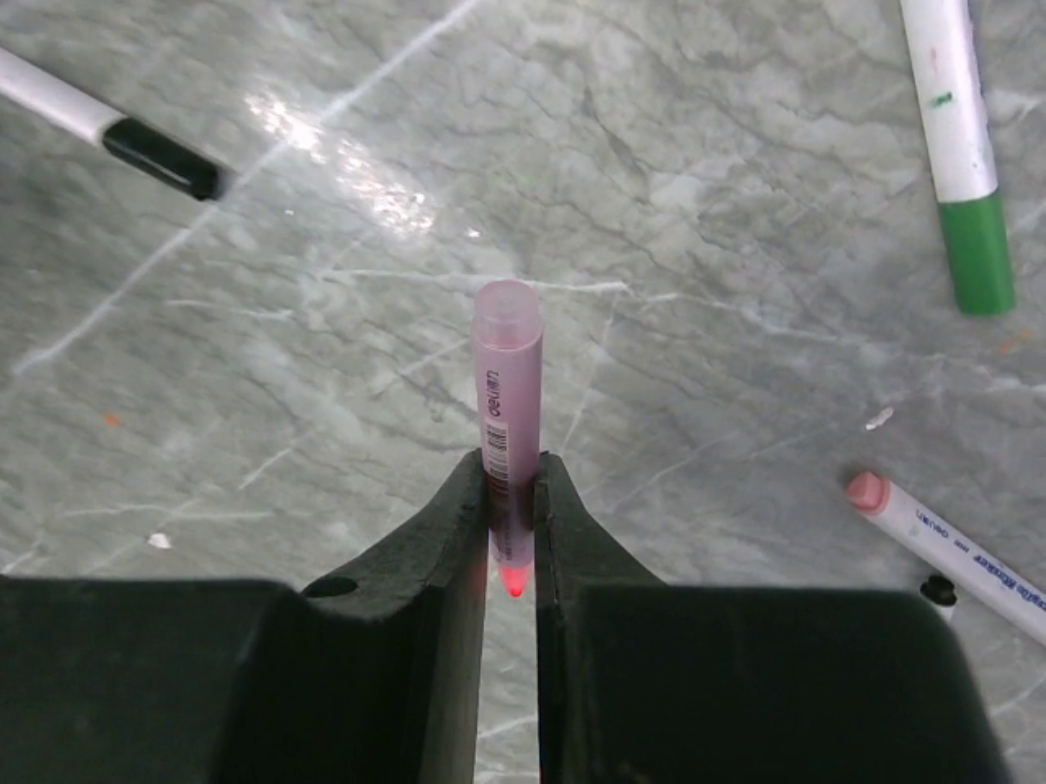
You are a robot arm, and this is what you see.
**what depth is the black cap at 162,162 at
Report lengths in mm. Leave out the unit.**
185

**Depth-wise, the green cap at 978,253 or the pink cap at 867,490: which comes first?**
green cap

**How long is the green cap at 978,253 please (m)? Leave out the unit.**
0.029

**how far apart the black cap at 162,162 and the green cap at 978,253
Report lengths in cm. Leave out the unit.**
22.2

